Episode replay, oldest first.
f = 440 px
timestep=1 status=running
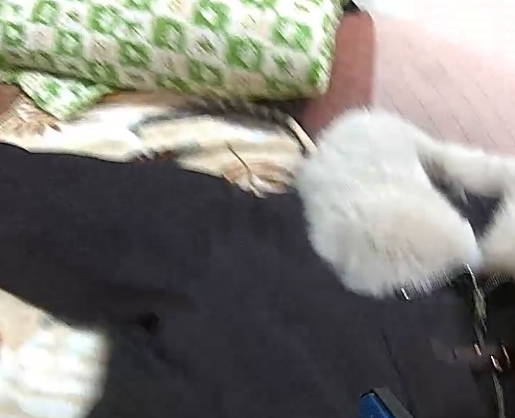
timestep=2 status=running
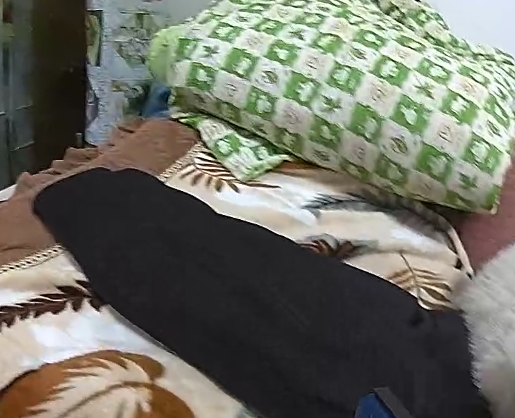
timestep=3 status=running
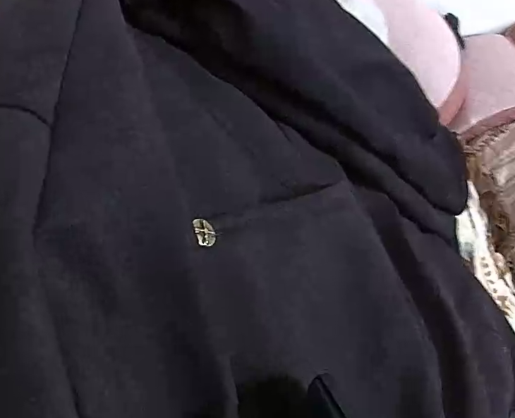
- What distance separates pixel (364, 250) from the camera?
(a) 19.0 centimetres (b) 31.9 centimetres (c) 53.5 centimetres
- (a) 19.0 centimetres
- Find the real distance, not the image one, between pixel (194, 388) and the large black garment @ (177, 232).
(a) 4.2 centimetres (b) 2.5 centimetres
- (a) 4.2 centimetres
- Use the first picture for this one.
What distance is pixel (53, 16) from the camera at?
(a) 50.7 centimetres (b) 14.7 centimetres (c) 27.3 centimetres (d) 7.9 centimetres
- (a) 50.7 centimetres
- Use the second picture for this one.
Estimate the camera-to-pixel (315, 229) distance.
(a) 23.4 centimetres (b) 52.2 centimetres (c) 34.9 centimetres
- (b) 52.2 centimetres
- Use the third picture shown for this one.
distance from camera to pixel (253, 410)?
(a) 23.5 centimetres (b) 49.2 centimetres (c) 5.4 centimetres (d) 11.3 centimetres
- (d) 11.3 centimetres
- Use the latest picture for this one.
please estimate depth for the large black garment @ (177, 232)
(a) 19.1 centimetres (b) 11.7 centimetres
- (b) 11.7 centimetres
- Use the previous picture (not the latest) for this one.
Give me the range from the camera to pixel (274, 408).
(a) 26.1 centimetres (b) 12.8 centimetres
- (a) 26.1 centimetres
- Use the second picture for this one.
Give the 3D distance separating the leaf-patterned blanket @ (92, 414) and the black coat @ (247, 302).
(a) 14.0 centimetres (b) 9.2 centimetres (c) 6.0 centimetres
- (a) 14.0 centimetres
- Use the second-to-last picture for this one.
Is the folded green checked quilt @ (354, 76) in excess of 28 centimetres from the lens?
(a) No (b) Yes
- (b) Yes
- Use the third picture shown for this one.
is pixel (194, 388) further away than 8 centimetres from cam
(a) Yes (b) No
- (a) Yes
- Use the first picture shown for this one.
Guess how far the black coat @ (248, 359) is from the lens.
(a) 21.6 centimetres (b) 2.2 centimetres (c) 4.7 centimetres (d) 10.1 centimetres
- (a) 21.6 centimetres
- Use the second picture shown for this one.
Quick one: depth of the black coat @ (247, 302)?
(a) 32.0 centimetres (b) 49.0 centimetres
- (a) 32.0 centimetres
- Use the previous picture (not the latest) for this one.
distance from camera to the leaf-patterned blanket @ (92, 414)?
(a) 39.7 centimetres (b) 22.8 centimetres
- (b) 22.8 centimetres
